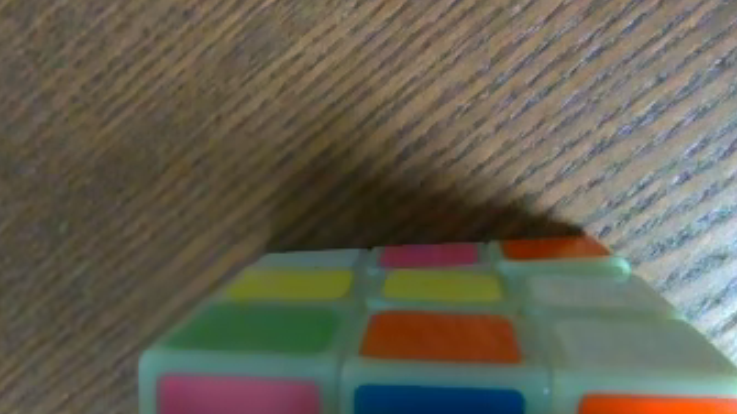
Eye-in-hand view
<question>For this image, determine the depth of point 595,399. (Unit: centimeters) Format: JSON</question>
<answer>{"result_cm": 6.4}</answer>
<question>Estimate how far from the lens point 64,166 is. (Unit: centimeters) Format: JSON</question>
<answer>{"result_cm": 12.3}</answer>
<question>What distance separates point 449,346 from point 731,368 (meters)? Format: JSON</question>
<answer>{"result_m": 0.027}</answer>
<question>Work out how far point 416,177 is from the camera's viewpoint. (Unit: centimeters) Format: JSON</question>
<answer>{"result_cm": 11.8}</answer>
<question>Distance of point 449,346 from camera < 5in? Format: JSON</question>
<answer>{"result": true}</answer>
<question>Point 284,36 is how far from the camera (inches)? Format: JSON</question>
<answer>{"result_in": 4.6}</answer>
